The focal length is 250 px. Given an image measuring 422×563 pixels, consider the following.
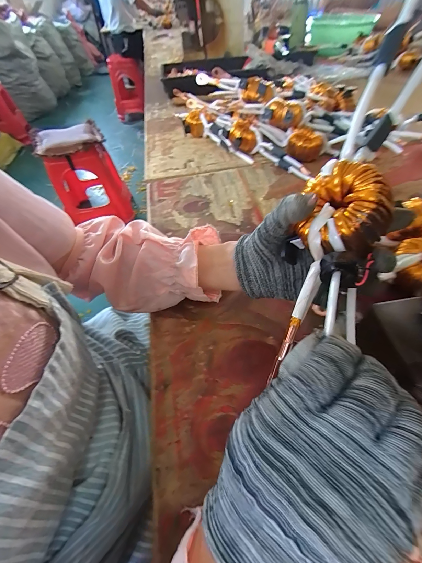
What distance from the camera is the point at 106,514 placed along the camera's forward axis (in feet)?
0.89

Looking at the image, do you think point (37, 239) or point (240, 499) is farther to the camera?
point (37, 239)

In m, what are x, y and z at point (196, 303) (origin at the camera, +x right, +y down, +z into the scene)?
(-0.017, 0.028, 0.329)

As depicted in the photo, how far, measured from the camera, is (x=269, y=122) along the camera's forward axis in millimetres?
542

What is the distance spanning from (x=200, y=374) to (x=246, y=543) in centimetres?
16.0

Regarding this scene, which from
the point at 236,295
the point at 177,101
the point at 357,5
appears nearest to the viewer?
the point at 236,295

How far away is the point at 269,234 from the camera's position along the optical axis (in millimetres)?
217

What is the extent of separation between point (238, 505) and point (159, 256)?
0.23 m

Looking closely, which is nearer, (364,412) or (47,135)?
(364,412)

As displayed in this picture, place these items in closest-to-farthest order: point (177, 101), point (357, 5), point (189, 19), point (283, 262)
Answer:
point (283, 262)
point (177, 101)
point (189, 19)
point (357, 5)

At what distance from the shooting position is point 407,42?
0.88 m

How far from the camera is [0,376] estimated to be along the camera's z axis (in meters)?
0.17

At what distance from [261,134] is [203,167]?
0.15 m

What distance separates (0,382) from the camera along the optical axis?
0.17m

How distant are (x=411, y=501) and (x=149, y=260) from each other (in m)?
0.27

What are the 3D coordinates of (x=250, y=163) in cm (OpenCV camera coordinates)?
(9.1, -26.5, 55.0)

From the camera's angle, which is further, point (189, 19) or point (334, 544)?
point (189, 19)

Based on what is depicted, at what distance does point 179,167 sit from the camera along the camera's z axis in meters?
0.58

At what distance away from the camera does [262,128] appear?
0.54 metres

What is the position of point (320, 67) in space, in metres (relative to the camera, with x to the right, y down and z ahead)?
(0.446, -0.859, 0.959)

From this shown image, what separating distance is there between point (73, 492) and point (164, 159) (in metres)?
0.60

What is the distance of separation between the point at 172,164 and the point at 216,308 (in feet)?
1.35

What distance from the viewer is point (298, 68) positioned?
96.2 centimetres
